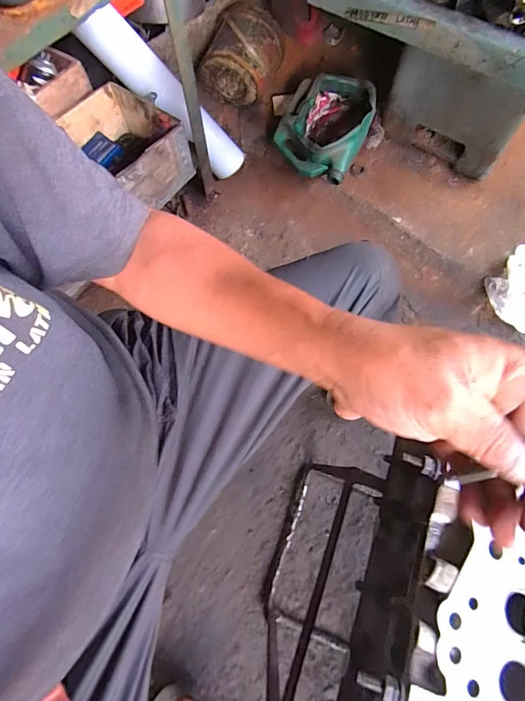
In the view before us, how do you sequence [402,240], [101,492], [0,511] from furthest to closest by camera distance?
[402,240] → [101,492] → [0,511]

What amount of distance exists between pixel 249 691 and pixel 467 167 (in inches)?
46.11

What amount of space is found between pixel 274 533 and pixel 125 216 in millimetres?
709

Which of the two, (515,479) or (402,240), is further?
(402,240)

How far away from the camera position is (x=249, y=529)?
853 mm

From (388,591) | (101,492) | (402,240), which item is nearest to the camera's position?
(101,492)

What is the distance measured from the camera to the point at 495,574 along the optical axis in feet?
1.087

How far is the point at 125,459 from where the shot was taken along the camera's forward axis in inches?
13.14

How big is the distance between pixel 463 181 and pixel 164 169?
78.3 centimetres

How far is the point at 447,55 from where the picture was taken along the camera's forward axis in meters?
0.403

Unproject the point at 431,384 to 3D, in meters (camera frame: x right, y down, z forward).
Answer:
(0.083, 0.012, 0.194)

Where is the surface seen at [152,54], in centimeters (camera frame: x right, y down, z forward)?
(-24.2, -65.9, 77.3)

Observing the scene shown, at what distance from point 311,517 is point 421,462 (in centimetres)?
54.3

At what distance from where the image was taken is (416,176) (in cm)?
99.7

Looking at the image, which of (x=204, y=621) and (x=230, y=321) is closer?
(x=230, y=321)

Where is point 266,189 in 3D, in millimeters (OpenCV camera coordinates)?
(17, -457, 1024)

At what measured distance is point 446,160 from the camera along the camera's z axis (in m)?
0.958

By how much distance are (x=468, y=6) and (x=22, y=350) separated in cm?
57.6

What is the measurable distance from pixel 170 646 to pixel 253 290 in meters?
0.765

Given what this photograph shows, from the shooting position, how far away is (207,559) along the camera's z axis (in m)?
0.848

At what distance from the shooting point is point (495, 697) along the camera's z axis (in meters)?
0.317

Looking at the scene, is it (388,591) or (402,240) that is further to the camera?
(402,240)

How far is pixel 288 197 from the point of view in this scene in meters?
1.009
